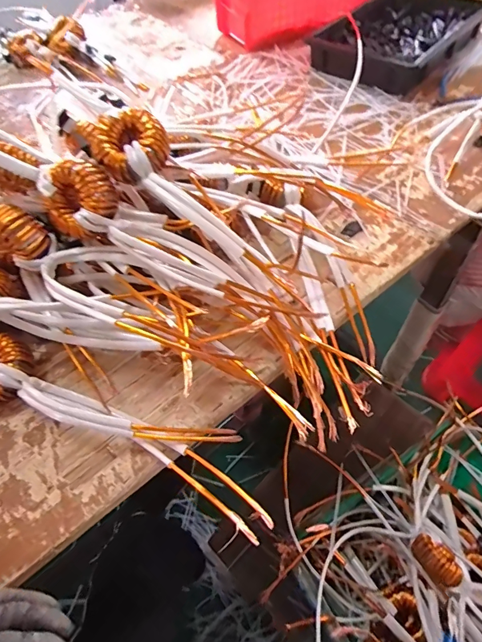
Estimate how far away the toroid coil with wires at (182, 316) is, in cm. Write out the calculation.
Endpoints: (37, 187), (370, 340)
True size ≈ 38.3 cm
Size in pixels = √((370 − 37)² + (340 − 187)²) = 366 px
Focal length ≈ 410 px
Depth = focal length × true size ÷ size in pixels = 410 × 38.3 ÷ 366 = 42.9 cm
